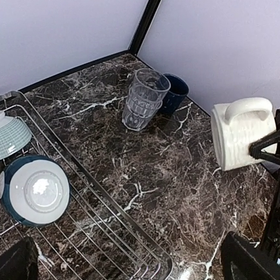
| TCP to the mug near [240, 134] along tool axis | 0.17m |
| fingertips to the rack near [85, 235] along approach axis | 0.19m |
| the rack near [85, 235] L/R | Left |
| the mug near [240, 134] offset from gripper (L/R) | Right 0.15m |
